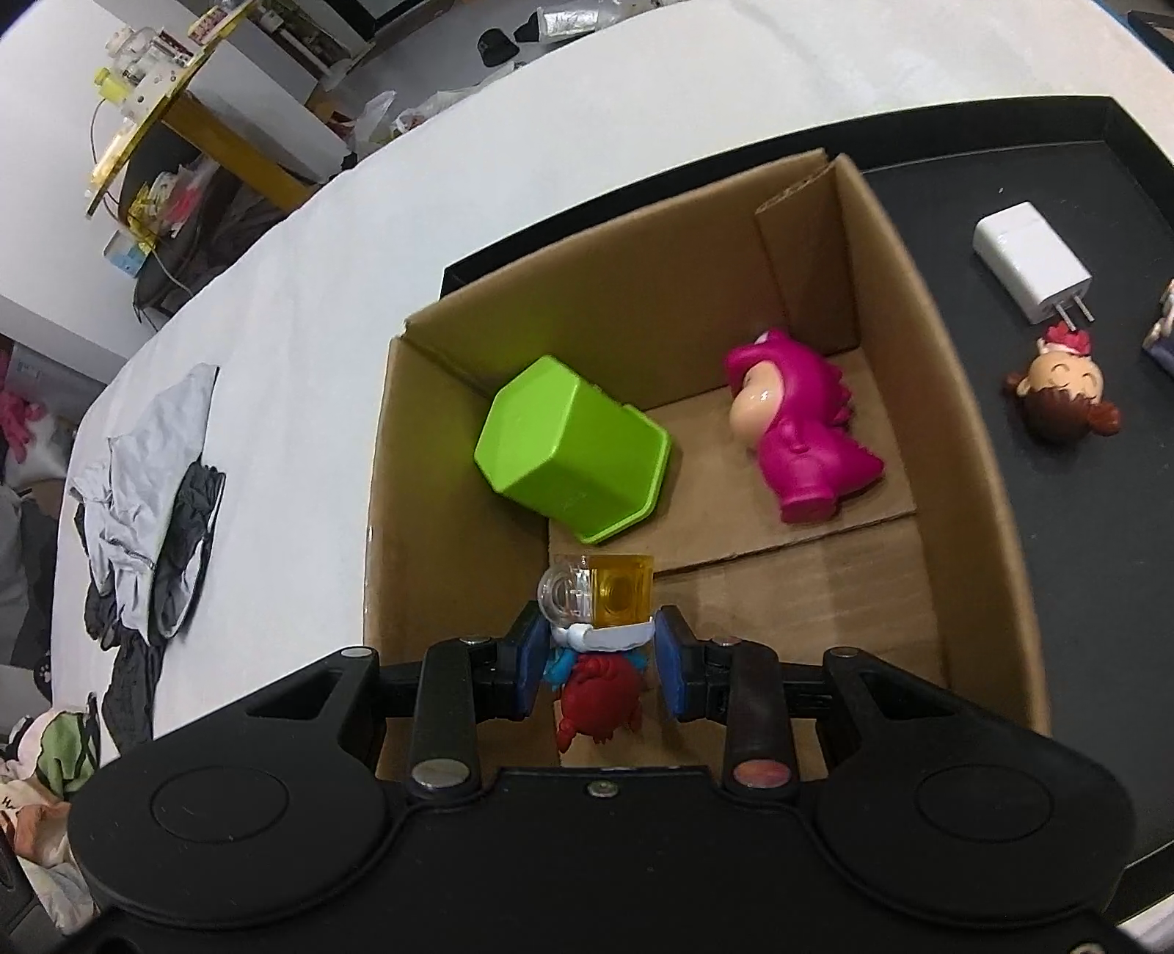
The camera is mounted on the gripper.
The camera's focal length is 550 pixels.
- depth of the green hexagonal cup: 168 mm.
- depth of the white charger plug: 158 mm.
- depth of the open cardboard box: 102 mm.
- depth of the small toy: 129 mm.
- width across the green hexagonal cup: 46 mm.
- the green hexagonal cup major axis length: 68 mm.
